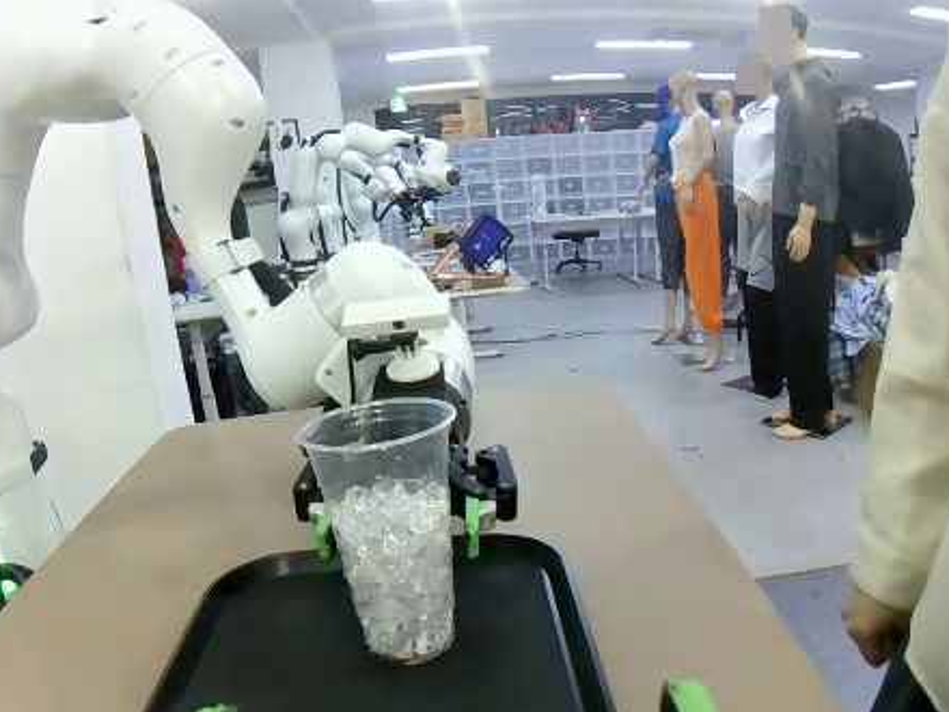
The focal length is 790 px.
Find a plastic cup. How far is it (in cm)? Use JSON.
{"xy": [380, 454], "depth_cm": 40.6}
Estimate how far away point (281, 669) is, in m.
0.47
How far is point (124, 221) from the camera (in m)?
1.81
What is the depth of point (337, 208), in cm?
308.5
